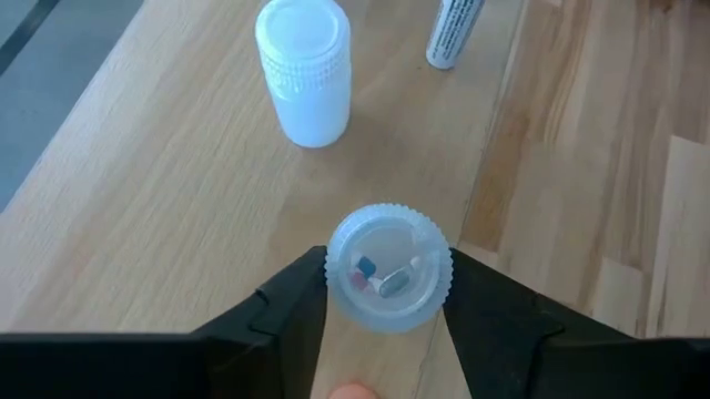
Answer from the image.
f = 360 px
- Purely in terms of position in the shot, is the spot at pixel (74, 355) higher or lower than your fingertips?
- Lower
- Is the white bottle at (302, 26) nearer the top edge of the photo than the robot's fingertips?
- Yes
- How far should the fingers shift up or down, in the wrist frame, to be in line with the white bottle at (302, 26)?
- Up: 70 millimeters
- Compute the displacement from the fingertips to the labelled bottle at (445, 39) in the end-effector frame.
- Right: 31 millimeters / up: 70 millimeters / forward: 89 millimeters
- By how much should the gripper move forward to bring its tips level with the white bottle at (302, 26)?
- 36 millimeters
